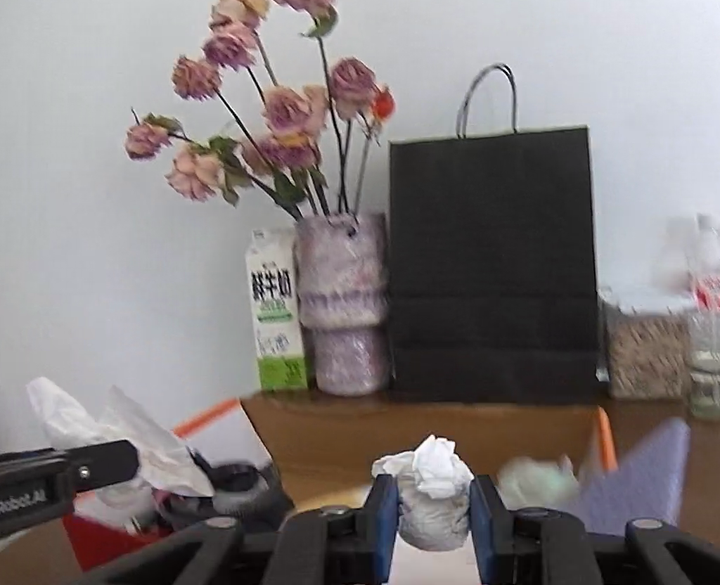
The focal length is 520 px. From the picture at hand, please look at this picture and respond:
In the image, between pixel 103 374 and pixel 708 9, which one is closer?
pixel 708 9

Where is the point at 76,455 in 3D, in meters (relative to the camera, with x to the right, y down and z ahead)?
(-0.091, 0.047, 0.142)

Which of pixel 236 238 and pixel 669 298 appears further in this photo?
pixel 236 238

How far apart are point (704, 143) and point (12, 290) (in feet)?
5.061

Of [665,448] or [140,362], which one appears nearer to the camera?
[665,448]

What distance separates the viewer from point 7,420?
1313mm

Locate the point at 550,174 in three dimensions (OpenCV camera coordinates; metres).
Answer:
(0.213, -0.141, 0.564)

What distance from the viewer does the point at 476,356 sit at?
0.621 meters

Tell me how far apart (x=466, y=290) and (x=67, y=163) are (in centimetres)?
95.5

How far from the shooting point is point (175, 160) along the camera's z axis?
24.92 inches

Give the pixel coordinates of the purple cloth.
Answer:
(644, 475)

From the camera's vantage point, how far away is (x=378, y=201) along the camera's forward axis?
2.458ft

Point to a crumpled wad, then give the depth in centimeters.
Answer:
(433, 500), 11.9 centimeters

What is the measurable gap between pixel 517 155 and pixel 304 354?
399 millimetres

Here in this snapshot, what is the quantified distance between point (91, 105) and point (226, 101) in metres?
0.399

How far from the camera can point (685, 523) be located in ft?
0.958

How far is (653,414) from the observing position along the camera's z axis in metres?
0.504

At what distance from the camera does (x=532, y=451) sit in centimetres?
38.1

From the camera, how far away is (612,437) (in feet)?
1.529
